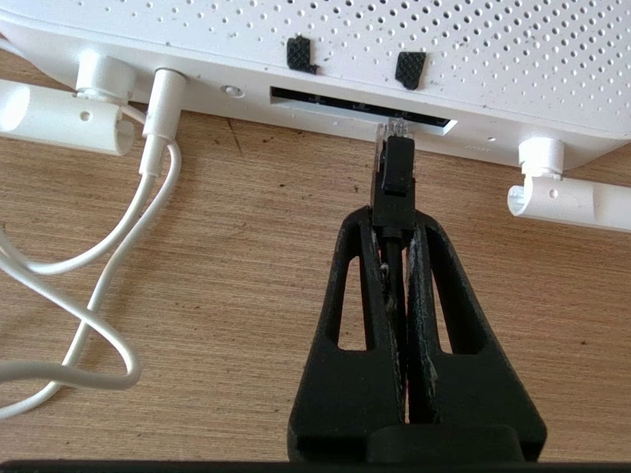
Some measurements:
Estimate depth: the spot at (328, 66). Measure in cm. Estimated at 12.0 centimetres.
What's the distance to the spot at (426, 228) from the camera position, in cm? Looks like 11.5 centimetres.
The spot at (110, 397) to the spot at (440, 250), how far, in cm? About 11.0 centimetres.
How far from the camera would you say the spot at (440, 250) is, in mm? About 108 millimetres from the camera.
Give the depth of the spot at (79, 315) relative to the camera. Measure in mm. About 125 millimetres.
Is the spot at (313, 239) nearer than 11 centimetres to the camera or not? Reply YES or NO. NO
